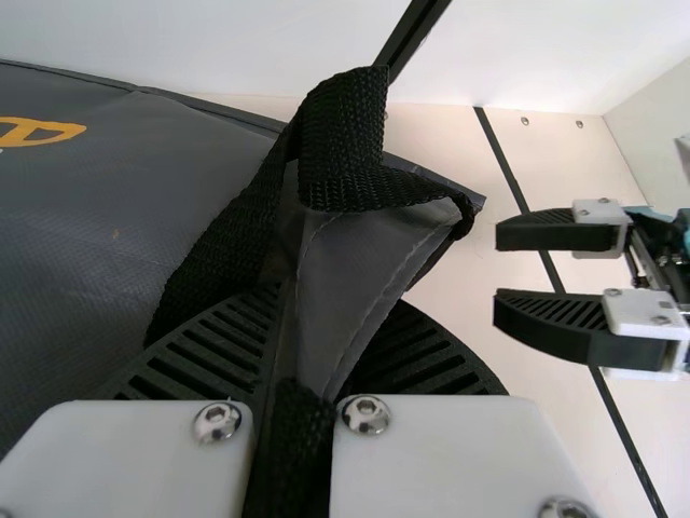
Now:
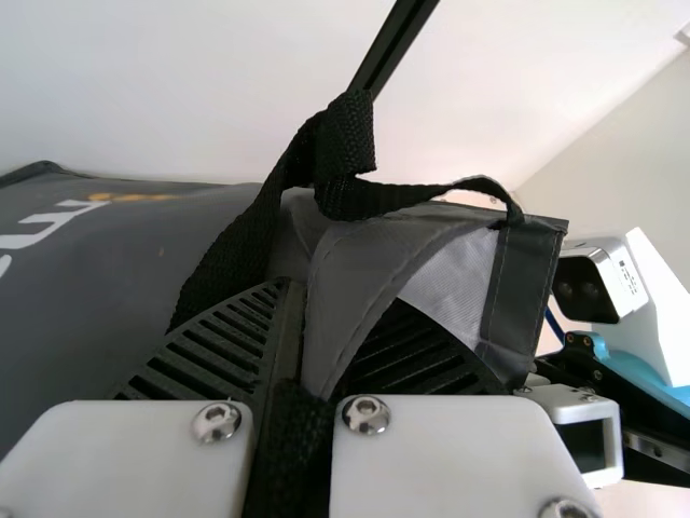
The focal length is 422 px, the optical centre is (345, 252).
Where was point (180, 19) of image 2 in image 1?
out of view
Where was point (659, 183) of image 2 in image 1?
out of view
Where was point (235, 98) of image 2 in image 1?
out of view
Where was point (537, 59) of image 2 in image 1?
out of view
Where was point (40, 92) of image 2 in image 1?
out of view
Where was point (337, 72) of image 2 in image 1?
out of view
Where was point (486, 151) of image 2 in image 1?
[588, 59]
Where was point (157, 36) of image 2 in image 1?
out of view
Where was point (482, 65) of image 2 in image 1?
out of view
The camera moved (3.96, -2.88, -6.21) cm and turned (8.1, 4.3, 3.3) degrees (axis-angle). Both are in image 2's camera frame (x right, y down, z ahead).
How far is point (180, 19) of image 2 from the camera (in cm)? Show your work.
Match in image 1: out of view, so can't triangulate
Estimated depth ≈ 30.2 cm
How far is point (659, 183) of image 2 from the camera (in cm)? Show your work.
Match in image 1: out of view, so can't triangulate
Estimated depth ≈ 64.5 cm
